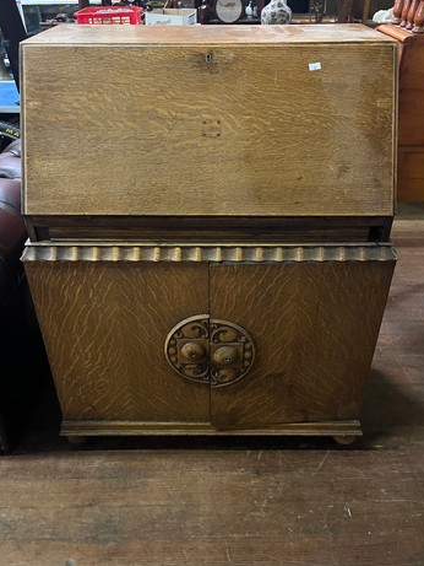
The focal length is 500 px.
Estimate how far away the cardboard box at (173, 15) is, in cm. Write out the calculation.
Opposite edges: (144, 16), (197, 16)
Actual size ≈ 25.4 cm
Size in the image = 197 - 144 = 53 px
Distance = focal length · actual size / size in the image = 500 · 25.4 / 53 = 239.6 cm
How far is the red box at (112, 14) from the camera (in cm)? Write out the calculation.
Opposite edges: (73, 15), (143, 15)
Actual size ≈ 28.2 cm
Size in the image = 143 - 73 = 70 px
Distance = focal length · actual size / size in the image = 500 · 28.2 / 70 = 201.4 cm
